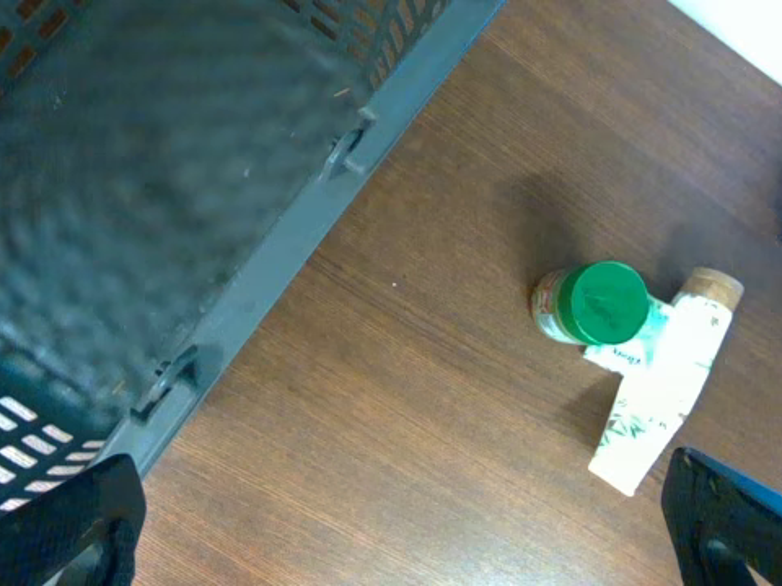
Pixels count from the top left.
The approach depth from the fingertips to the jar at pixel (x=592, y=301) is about 0.292 meters.
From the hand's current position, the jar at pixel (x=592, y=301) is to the right.
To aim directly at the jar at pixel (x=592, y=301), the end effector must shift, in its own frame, down.
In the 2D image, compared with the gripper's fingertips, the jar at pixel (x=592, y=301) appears higher.
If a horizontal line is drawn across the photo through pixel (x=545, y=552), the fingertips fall above it.
